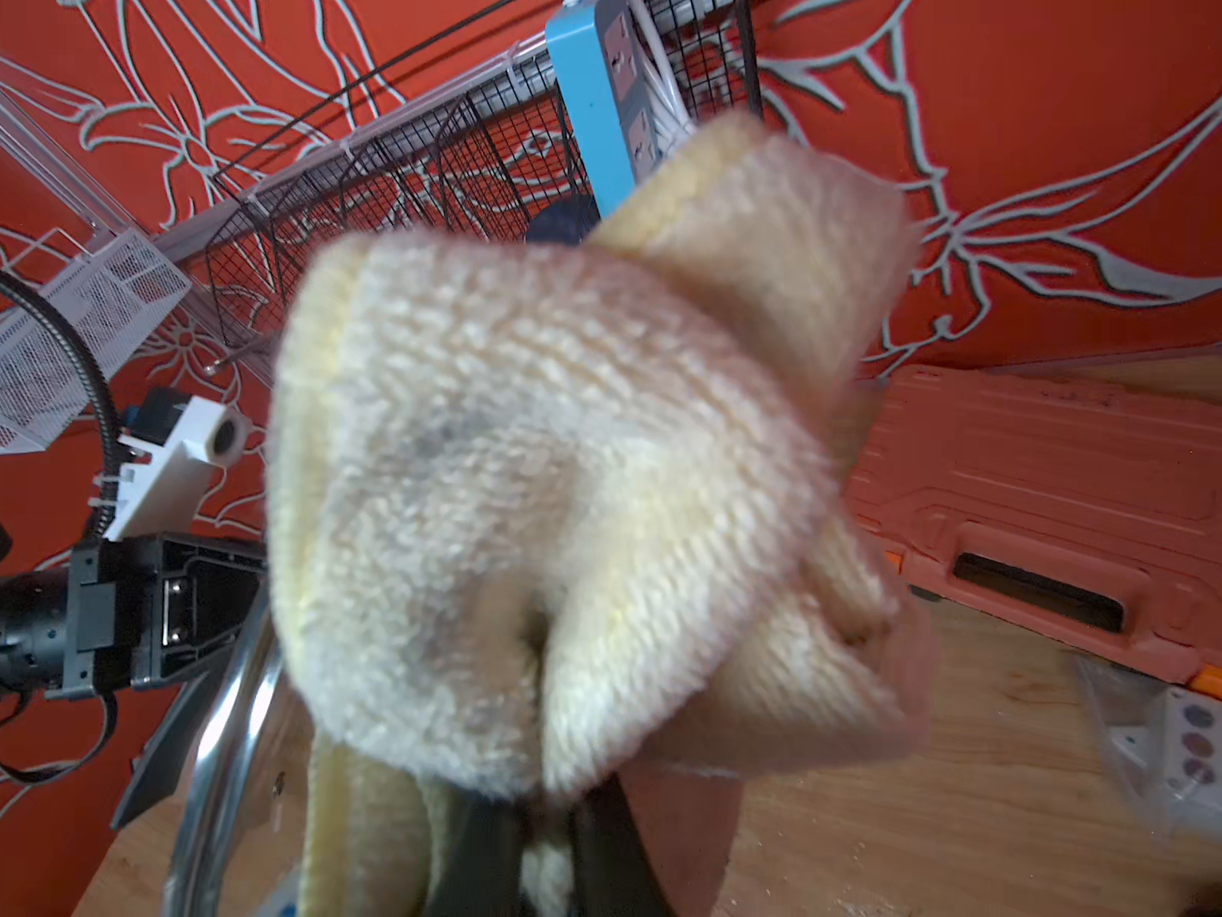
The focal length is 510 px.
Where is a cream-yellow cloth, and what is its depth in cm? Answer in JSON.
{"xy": [693, 638], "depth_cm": 6.2}
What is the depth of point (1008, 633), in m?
0.384
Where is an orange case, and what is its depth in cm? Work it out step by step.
Position in the image: (1131, 494)
Edges: (1062, 641), (1107, 383)
Size in the image = √((1107 − 1062)² + (641 − 383)²) = 262 px
Physical size ≈ 19.1 cm
Depth = focal length × physical size / size in the image = 510 × 19.1 / 262 = 37.2 cm
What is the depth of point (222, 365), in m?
0.846
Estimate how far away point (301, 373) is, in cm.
5.5
